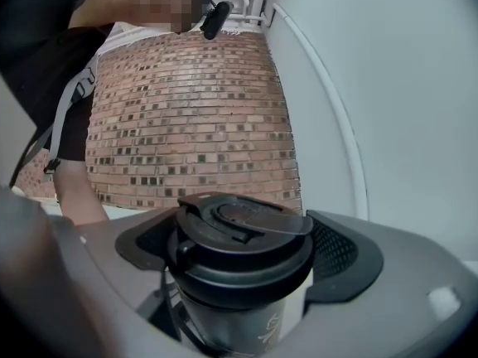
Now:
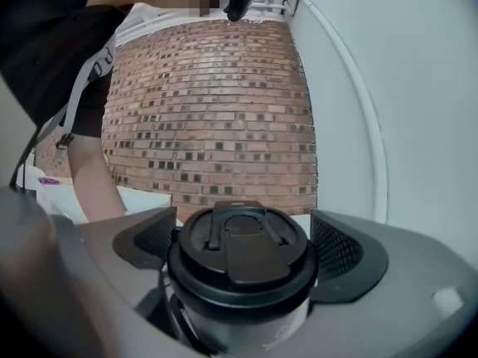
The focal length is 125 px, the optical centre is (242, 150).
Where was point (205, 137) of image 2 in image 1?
[186, 151]
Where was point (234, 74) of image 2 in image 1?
[212, 86]
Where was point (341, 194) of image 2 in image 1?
[323, 195]
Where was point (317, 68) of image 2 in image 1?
[293, 78]
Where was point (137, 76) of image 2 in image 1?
[115, 89]
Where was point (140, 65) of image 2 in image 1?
[118, 77]
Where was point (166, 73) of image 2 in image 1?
[145, 85]
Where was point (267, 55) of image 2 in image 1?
[245, 67]
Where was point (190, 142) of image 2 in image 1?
[172, 156]
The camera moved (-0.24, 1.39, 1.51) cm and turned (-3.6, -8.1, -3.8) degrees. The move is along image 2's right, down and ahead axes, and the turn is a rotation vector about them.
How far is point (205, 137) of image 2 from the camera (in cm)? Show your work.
Same point in image 1: (186, 151)
Lens distortion: small
Corrected for the turn = (186, 151) rotated by (3.6, 8.1, 3.8) degrees = (206, 140)
Parallax in y = 140 - 137 = 3 px, too small to triangulate
Estimated depth ≈ 68.8 cm
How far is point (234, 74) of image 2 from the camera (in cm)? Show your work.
Same point in image 1: (212, 86)
Lens distortion: too large to triangulate
Estimated depth ≈ 76.6 cm
